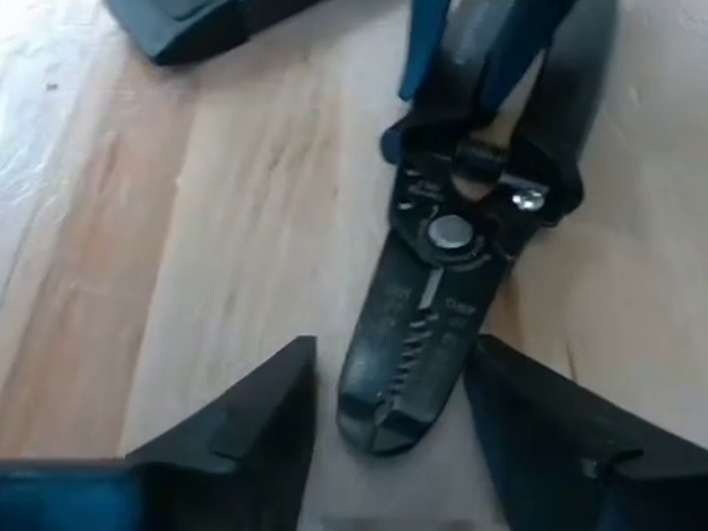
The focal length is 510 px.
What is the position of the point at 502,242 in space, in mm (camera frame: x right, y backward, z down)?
(31, -105, -5)

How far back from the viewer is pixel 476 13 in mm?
129

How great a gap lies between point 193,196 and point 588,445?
10.0cm

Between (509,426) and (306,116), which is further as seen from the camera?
(306,116)

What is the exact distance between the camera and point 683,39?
148 millimetres

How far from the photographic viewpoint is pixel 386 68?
0.461 feet

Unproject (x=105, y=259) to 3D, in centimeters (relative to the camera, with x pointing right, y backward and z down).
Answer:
(-5.6, -11.4, -0.1)

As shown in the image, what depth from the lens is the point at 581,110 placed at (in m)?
0.12

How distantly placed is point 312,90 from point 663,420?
113 millimetres

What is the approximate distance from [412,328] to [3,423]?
87mm

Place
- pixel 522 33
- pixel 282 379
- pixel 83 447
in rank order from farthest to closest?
pixel 522 33 → pixel 83 447 → pixel 282 379

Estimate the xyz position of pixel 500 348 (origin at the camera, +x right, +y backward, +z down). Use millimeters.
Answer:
(28, -98, 16)

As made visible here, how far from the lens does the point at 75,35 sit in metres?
0.14

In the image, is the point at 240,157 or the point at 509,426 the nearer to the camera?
the point at 509,426

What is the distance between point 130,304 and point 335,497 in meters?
0.06

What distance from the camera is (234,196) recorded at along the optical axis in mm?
124

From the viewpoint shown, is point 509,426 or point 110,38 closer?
point 509,426

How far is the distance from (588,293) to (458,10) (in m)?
0.08

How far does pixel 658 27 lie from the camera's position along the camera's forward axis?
15.0 cm

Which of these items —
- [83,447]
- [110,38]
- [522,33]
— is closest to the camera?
[83,447]

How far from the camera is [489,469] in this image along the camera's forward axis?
0.10m

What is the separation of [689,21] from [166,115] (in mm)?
154

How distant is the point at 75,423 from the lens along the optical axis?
103 mm
